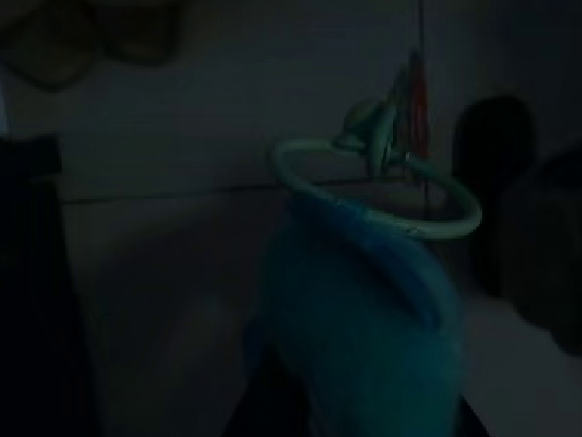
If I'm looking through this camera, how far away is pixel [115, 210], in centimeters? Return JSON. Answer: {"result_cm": 64.0}
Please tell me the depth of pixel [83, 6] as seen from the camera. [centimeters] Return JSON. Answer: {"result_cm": 51.4}
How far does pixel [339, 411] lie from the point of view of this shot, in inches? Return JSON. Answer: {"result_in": 2.7}
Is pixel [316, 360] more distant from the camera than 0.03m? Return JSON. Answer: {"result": true}
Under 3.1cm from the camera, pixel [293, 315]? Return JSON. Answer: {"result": false}
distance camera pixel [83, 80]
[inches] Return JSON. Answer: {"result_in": 24.4}
